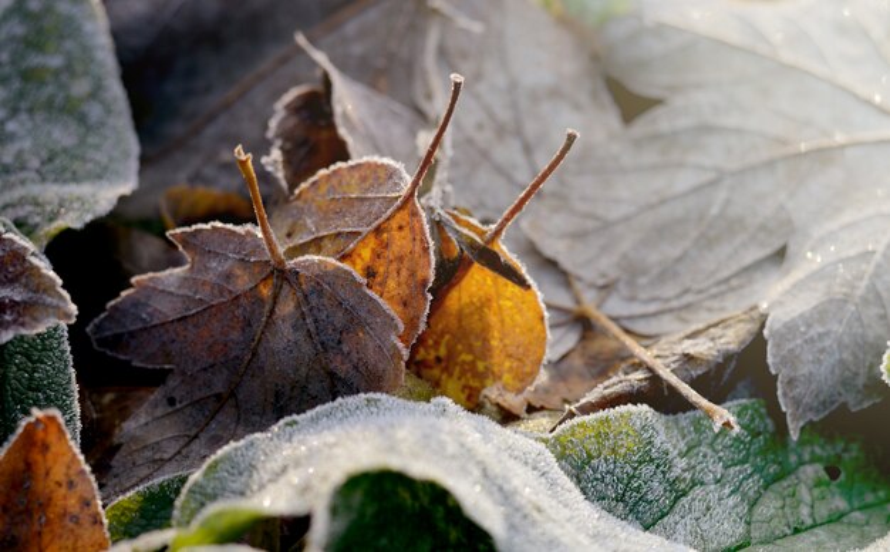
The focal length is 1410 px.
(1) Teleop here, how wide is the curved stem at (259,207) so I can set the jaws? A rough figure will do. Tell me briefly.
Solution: Somewhere near 2 mm.
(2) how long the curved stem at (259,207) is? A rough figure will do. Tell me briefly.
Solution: close to 24 mm
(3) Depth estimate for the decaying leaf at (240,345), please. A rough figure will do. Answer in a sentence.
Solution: The decaying leaf at (240,345) sits about 269 mm away.
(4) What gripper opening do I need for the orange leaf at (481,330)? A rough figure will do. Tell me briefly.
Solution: Close to 24 mm.
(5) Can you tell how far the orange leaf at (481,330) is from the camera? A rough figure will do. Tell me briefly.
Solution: 283 mm.
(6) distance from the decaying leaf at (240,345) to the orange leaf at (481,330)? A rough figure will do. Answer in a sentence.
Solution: I'd say 48 mm.
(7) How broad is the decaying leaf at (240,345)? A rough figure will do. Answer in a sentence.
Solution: It's about 53 mm across.
